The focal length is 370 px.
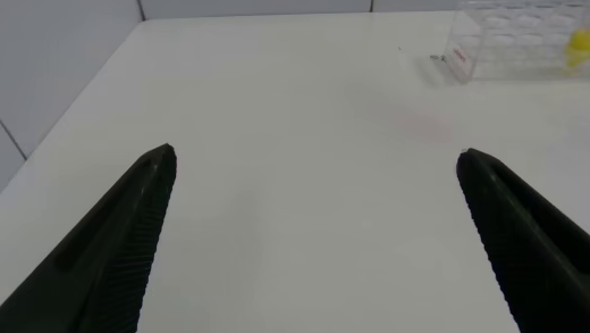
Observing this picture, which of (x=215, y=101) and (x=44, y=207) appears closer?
(x=44, y=207)

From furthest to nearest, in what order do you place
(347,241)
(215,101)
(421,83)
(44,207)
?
(421,83) > (215,101) > (44,207) > (347,241)

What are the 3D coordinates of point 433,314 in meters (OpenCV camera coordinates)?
(0.088, 0.093, 0.232)

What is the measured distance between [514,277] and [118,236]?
0.094 meters

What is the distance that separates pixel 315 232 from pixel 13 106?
300mm

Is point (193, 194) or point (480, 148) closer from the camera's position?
point (193, 194)

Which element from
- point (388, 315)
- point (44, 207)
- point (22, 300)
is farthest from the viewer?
point (44, 207)

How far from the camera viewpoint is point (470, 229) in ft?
0.927

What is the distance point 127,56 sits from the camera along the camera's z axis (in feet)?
1.683

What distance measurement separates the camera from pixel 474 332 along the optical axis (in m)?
0.224

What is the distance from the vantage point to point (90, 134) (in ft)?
1.230

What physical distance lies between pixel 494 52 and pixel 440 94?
11.7 cm

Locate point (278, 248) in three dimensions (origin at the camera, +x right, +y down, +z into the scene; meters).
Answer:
(-0.012, 0.060, 0.270)

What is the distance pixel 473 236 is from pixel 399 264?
6.4 centimetres

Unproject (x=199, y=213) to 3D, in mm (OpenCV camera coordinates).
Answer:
(-78, 38, 295)

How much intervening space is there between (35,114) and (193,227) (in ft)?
0.726

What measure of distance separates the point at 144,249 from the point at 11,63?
1.124 feet

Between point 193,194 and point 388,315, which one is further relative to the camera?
point 193,194

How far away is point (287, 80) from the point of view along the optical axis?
1.501ft

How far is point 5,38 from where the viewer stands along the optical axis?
1.042ft

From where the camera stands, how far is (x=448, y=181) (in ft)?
1.055

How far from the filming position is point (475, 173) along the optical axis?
10.9 centimetres

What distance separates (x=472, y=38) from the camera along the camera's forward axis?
20.95 inches
